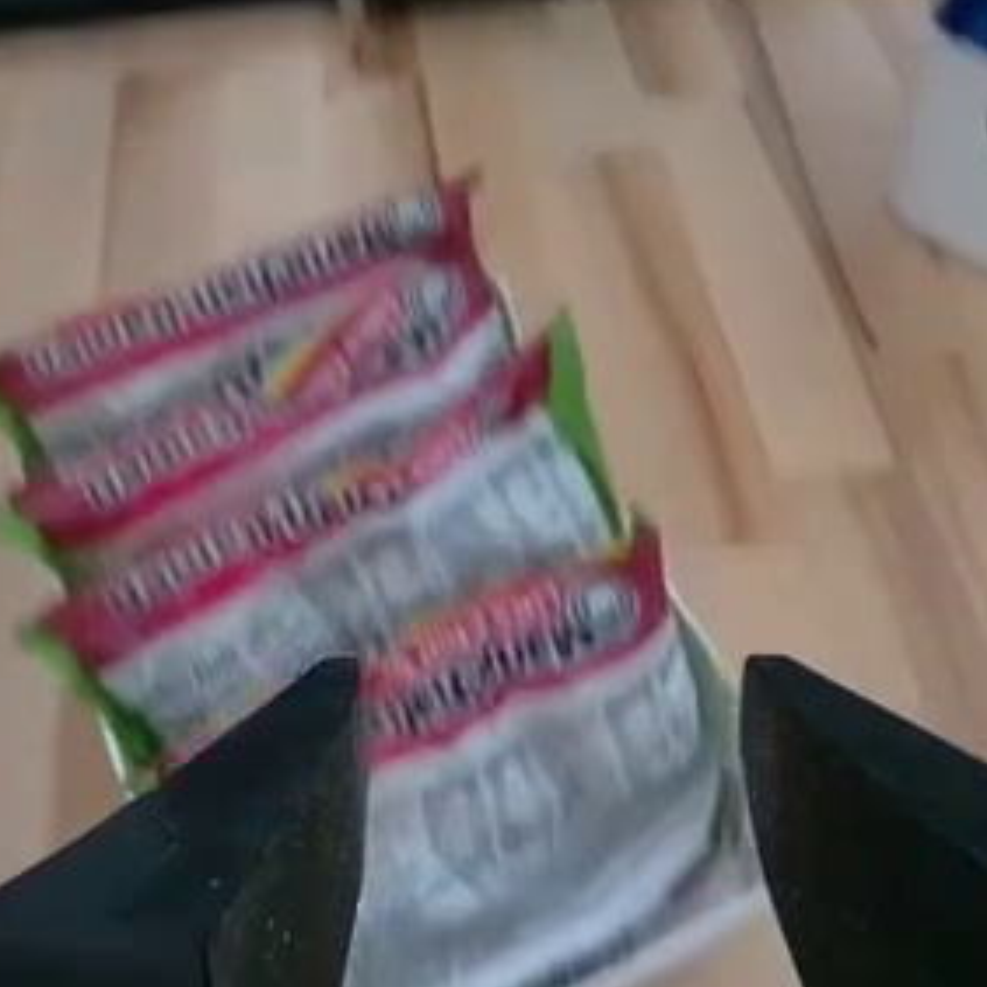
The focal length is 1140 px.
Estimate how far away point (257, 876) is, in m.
0.065
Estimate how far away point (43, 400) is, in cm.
26.9
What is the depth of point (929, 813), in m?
0.073
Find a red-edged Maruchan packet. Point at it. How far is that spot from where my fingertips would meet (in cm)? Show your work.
Where the fingertips would meet: at (568, 694), depth ≈ 10.9 cm
Red-edged Maruchan packet: at (169, 351), depth ≈ 26.9 cm
Forward = object depth − fingertip depth = 26.9 − 10.9 = 16.0 cm
Right of the fingertips ≈ -7.9 cm
Down from the fingertips ≈ -5.4 cm
Straight-line distance = √(forward² + right² + down²) = √(16.0² + (-7.9)² + (-5.4)²) = 18.6 cm
